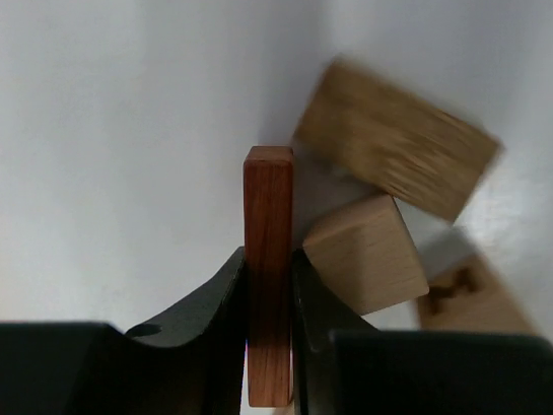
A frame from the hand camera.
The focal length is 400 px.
Q1. Depth of pixel (252, 19) from the viewer?
A1. Pixel (252, 19) has a depth from the camera of 13.3 centimetres.

Q2. Do you think pixel (40, 212) or pixel (264, 150) is closer to the camera?
A2. Between pixel (264, 150) and pixel (40, 212), the nearer to the camera turns out to be pixel (264, 150).

Q3. Distance from pixel (330, 185) to pixel (252, 19)?
A3. Pixel (252, 19) and pixel (330, 185) sit about 6.2 centimetres from each other.

Q4. please estimate depth for pixel (270, 219)
A4. In this image, the depth of pixel (270, 219) is roughly 12.0 centimetres.

Q5. Measured from the camera, is pixel (418, 129) farther than pixel (125, 309)?
A5. no

